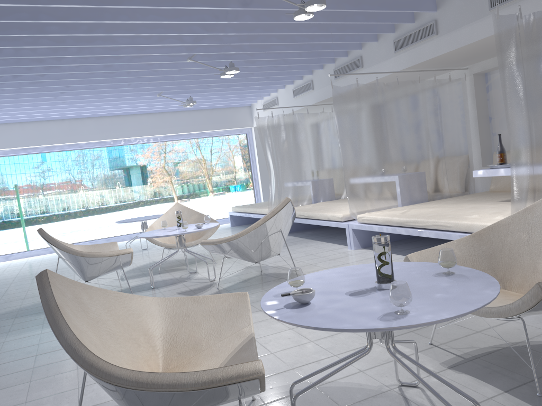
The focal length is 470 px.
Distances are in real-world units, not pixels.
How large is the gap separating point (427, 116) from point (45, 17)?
4227mm

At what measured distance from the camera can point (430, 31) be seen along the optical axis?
510 cm

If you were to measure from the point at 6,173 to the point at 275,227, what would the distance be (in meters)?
8.16

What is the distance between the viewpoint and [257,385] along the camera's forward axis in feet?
4.45

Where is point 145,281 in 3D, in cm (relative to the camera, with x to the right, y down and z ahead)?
(-134, 84, 504)

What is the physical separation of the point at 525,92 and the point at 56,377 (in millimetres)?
3484

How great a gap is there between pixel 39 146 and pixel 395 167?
6583 millimetres

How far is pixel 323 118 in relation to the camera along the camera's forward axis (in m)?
7.70

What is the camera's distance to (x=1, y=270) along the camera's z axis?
24.0 ft

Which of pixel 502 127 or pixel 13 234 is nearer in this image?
pixel 502 127

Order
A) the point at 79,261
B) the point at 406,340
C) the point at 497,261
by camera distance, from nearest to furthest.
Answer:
the point at 406,340 < the point at 497,261 < the point at 79,261

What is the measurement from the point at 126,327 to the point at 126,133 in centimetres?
786

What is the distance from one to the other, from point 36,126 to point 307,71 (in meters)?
5.01

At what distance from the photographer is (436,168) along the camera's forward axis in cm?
579

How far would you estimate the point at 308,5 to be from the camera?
3668 mm

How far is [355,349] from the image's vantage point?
2.51 meters

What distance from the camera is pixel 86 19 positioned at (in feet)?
13.0

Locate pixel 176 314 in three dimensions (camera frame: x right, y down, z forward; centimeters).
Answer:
(-41, 49, 206)

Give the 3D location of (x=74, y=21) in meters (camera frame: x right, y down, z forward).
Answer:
(-1.65, -1.52, 3.94)

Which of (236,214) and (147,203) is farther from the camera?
(147,203)

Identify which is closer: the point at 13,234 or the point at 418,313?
the point at 418,313

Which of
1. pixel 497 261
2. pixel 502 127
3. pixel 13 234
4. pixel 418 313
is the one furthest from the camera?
pixel 13 234

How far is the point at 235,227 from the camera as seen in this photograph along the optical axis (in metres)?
9.25
